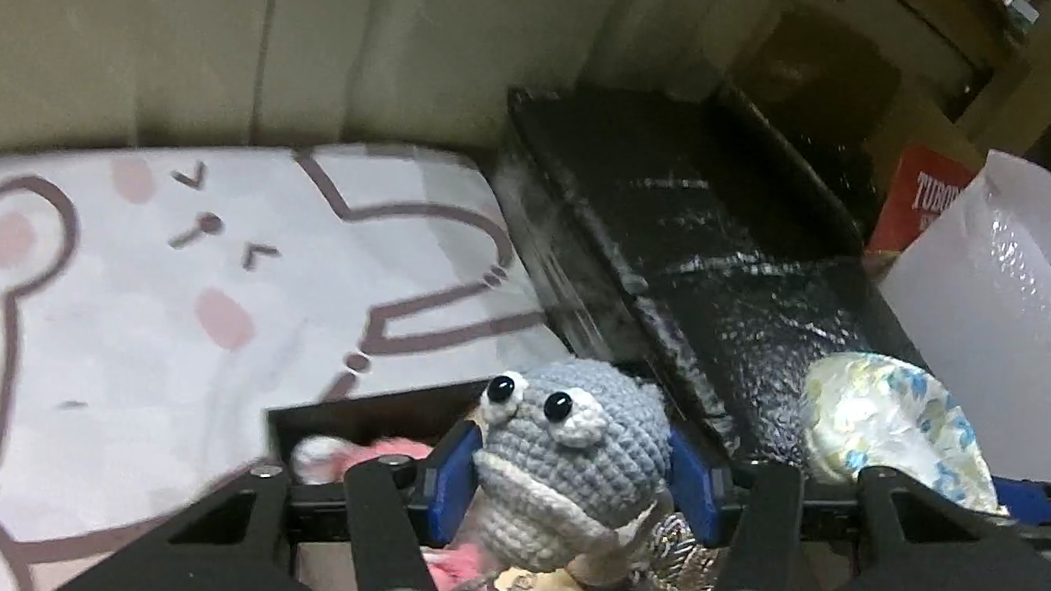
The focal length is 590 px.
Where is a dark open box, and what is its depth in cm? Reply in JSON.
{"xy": [358, 408], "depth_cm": 22.8}
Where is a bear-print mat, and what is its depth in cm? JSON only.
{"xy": [147, 292], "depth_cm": 26.9}
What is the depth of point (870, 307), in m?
0.420
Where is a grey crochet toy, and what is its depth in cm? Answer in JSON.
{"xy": [568, 464], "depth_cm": 12.5}
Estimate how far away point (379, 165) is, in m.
0.417
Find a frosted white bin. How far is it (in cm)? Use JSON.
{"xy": [1045, 322], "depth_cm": 38.2}
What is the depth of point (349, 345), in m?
0.314
